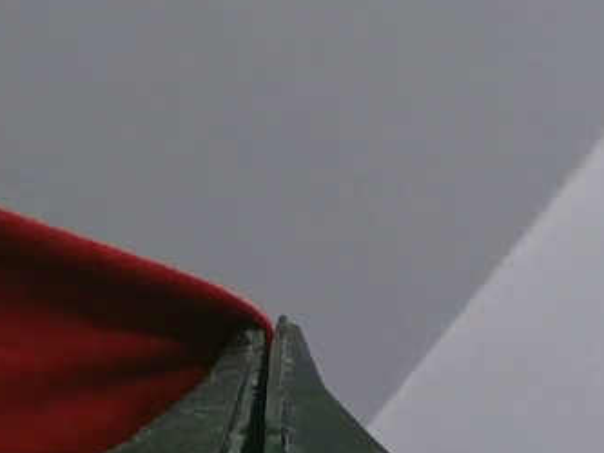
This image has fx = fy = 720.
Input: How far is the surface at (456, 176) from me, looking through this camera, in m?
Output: 0.582 m.
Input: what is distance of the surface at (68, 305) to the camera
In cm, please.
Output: 15.0 cm.
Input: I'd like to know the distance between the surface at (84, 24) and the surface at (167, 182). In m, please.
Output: 0.129 m.
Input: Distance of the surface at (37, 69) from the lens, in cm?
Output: 47.2 cm.
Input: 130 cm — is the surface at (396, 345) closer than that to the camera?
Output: Yes.
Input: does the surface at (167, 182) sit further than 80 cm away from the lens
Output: No.
